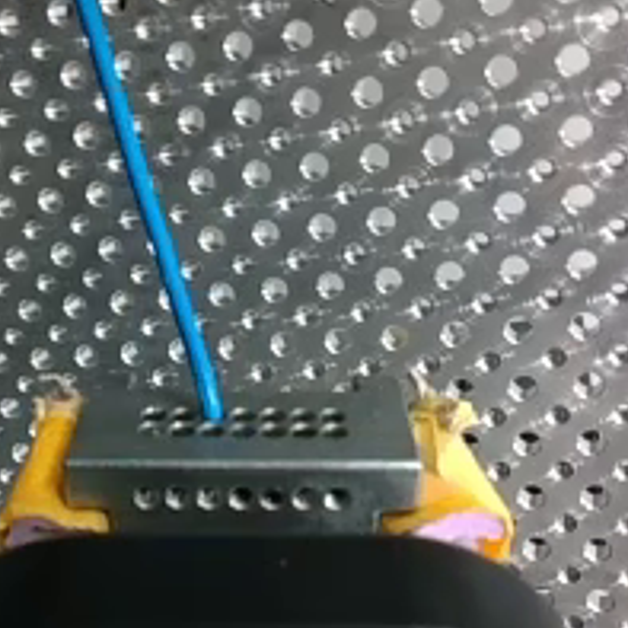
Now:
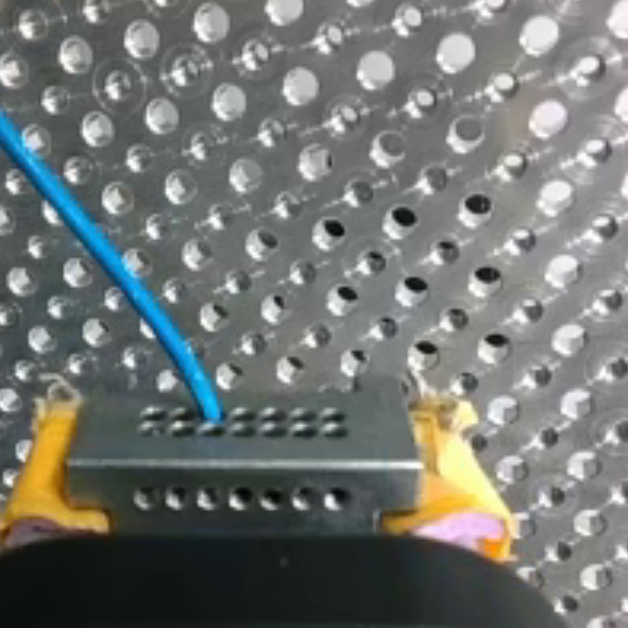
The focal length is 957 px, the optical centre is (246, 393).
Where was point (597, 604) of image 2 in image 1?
out of view
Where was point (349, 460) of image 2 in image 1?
moved
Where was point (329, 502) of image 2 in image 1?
moved
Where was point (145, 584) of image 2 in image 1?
on the gripper
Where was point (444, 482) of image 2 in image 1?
on the gripper
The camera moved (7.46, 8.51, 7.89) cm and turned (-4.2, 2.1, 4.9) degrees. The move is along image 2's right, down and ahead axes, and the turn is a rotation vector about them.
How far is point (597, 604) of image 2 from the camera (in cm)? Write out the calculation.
Same point in image 1: out of view, so can't triangulate
Estimated depth ≈ 29.9 cm
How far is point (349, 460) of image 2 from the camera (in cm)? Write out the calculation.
Same point in image 1: it moved, so can't triangulate
Estimated depth ≈ 11.2 cm
